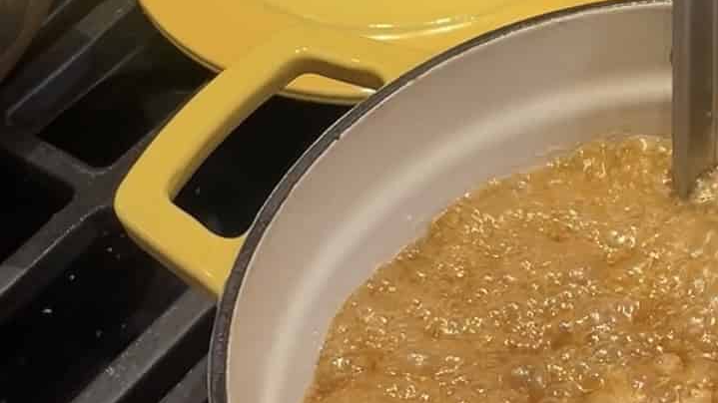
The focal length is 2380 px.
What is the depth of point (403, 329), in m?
0.67
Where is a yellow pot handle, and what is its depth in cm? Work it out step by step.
Position in the image: (206, 135)
Opposite edges: (140, 241), (313, 43)
Apparent span = √((313 - 140)² + (241 - 43)²) = 263 px
True span ≈ 7.2 cm
Distance = focal length · true span / apparent span = 2380 · 7.2 / 263 = 65.2 cm
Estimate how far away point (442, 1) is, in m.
0.79
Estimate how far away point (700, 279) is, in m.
0.67
